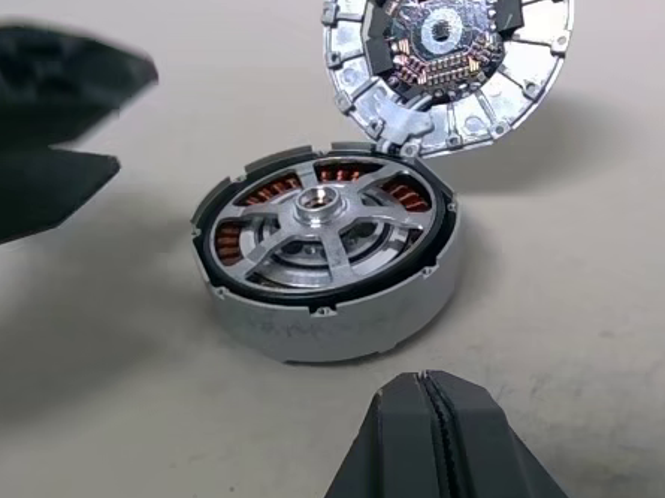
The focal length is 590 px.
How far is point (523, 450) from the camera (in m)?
0.073
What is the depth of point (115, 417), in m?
0.185
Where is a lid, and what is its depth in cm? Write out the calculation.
Location: (443, 54)
Endpoints: (326, 61), (562, 61)
Size in the image = 562 - 326 = 236 px
Real size ~ 8.9 cm
Distance = focal length * real size / size in the image = 590 * 8.9 / 236 = 22.2 cm
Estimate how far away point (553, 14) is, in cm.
20.1
